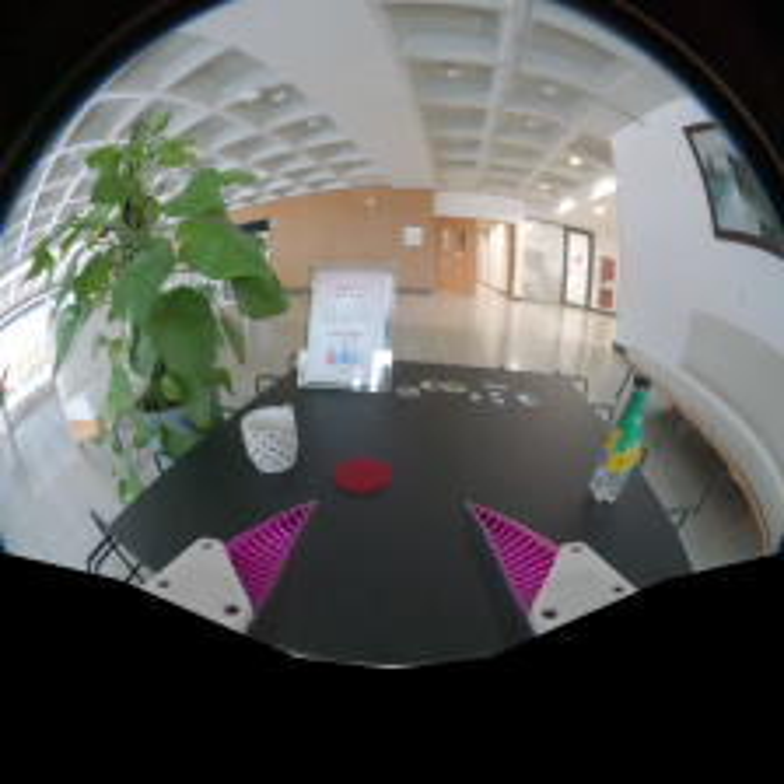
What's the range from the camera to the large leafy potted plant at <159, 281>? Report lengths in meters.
About 0.388 m.
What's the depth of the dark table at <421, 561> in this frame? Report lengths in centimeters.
About 31.7 cm.
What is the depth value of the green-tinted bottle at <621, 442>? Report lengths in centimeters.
About 34.4 cm.
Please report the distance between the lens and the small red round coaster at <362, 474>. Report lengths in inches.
About 18.5 in.
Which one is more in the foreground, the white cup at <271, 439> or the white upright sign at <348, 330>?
The white cup.
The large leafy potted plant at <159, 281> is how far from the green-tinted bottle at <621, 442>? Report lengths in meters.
About 0.784 m.
